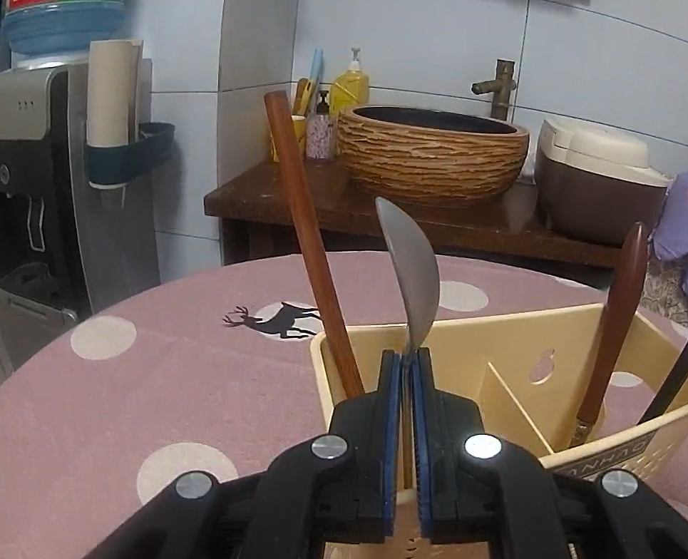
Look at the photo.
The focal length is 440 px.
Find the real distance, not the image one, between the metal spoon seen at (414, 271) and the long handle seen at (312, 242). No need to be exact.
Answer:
0.03 m
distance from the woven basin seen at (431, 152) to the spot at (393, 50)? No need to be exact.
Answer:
0.48 m
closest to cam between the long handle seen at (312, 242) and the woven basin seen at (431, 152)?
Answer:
the long handle
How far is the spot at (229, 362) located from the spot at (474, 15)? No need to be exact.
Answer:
0.99 m
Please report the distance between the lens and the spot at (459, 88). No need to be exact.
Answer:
1.00 m
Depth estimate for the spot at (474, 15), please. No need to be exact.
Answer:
0.90 m
